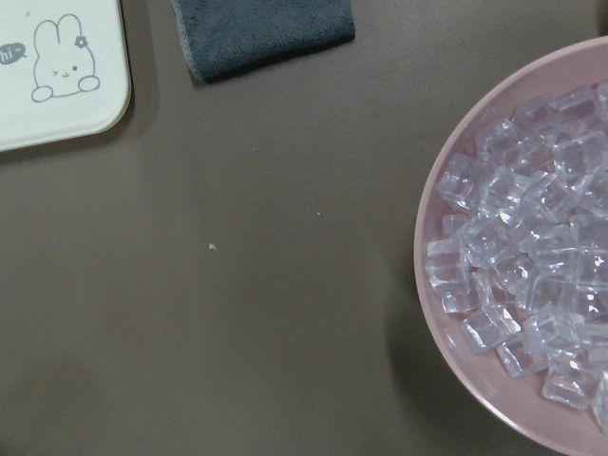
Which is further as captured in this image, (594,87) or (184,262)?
(184,262)

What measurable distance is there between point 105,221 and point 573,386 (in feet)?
1.100

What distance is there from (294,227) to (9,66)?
0.269m

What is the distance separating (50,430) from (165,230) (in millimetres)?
192

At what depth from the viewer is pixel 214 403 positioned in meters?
0.334

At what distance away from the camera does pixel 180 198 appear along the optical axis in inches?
13.25

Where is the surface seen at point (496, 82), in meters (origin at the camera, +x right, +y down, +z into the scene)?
(0.131, -0.099, 0.301)

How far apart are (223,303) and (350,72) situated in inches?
7.63

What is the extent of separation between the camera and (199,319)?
335 mm

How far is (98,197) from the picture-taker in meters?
0.347

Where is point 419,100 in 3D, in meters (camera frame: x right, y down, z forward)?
(0.080, -0.089, 0.308)

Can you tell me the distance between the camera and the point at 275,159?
0.325 meters

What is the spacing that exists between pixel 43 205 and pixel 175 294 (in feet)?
0.436

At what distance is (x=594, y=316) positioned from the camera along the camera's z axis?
0.810ft

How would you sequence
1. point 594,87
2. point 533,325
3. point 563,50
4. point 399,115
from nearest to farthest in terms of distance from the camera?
point 563,50 < point 594,87 < point 533,325 < point 399,115

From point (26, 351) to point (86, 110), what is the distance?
0.202 metres

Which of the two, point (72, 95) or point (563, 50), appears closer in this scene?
point (563, 50)

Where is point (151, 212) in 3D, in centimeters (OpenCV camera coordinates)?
(-11.9, -1.1, 34.0)

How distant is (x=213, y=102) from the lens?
1.089ft

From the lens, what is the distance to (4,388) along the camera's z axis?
362mm

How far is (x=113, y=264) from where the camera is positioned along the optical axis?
34.6 cm

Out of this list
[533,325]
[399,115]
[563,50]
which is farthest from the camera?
[399,115]

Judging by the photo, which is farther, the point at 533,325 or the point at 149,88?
the point at 149,88
